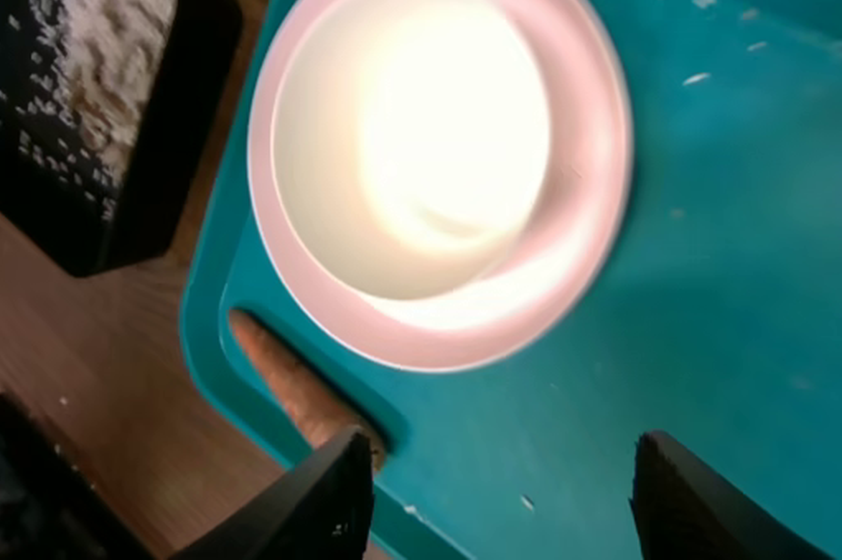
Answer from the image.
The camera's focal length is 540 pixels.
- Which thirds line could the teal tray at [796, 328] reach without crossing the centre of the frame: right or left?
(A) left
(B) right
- B
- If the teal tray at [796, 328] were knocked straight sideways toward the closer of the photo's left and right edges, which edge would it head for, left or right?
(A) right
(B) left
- A
